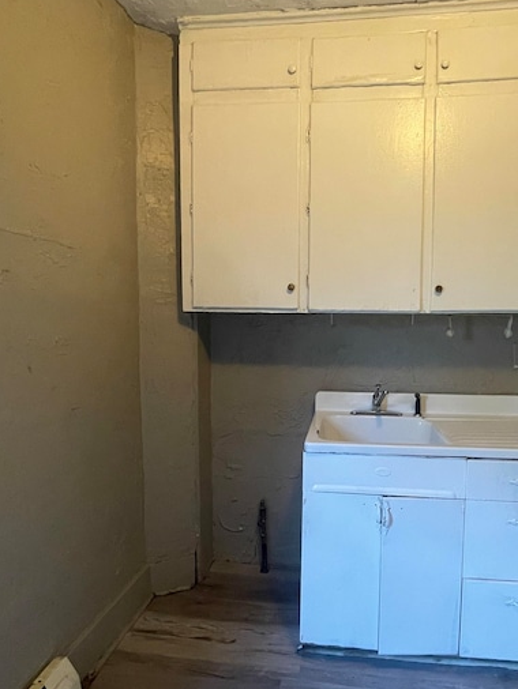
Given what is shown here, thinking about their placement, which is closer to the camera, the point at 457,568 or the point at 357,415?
the point at 457,568

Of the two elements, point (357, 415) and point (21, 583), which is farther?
point (357, 415)

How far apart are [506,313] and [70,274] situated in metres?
1.70

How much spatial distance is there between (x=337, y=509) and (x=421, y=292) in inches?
34.8

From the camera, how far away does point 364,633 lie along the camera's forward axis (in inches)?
66.5

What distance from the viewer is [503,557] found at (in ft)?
5.09

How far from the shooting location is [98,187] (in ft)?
5.98

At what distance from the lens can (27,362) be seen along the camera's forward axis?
4.83 feet

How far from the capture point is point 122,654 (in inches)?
72.7

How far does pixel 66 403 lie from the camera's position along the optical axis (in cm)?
164

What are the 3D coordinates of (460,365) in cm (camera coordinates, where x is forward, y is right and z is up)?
(215, 97, -10)

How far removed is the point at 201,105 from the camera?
1.93 meters

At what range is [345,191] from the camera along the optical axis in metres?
1.82

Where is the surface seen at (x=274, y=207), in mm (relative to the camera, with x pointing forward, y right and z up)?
(1897, 78, 544)

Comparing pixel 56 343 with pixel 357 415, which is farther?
pixel 357 415

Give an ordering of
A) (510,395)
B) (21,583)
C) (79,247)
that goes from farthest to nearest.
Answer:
(510,395), (79,247), (21,583)

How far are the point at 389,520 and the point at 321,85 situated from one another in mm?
1640

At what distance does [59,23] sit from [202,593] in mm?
2251

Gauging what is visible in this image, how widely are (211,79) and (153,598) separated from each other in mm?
2217

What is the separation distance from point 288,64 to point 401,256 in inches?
33.6

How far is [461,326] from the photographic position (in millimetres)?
2128

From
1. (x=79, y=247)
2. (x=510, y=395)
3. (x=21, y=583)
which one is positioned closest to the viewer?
(x=21, y=583)

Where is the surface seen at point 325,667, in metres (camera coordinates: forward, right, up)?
(1.69, 0.25, -1.17)
